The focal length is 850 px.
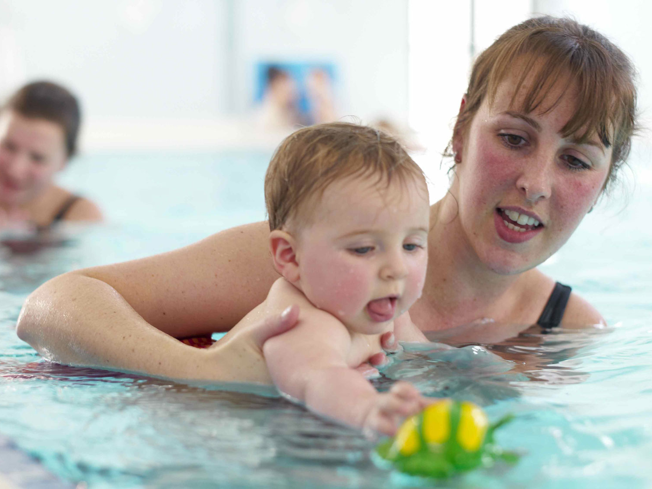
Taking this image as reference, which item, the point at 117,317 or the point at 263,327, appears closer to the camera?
the point at 263,327

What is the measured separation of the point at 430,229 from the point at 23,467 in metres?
1.52

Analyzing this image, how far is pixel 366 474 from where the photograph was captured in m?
1.36

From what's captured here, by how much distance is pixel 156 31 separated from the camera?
17734 mm

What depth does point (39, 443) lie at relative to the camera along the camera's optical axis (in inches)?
60.8

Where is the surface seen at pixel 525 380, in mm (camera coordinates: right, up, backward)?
(477, -325, -2030)

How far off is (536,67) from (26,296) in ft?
7.49

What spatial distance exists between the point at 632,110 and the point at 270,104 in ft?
49.7

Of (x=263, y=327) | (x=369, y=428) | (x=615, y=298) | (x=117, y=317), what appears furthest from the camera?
(x=615, y=298)

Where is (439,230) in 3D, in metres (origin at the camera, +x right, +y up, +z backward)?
(0.35, 0.04, -2.62)

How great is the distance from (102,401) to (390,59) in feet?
62.1

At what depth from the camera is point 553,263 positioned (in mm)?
4951

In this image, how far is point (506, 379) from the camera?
201 centimetres

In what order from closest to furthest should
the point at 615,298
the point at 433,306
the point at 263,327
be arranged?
the point at 263,327
the point at 433,306
the point at 615,298

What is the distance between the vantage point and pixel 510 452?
1405mm

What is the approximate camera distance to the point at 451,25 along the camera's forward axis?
2044cm

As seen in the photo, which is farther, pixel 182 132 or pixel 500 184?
pixel 182 132

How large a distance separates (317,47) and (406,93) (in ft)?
8.09

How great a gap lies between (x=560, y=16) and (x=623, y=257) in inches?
105

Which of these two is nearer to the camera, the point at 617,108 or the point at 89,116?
the point at 617,108

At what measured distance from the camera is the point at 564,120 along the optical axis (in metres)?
2.18

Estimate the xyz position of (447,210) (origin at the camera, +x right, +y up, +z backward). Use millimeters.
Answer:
(375, 104, -2613)

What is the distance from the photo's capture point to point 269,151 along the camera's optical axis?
1482 cm
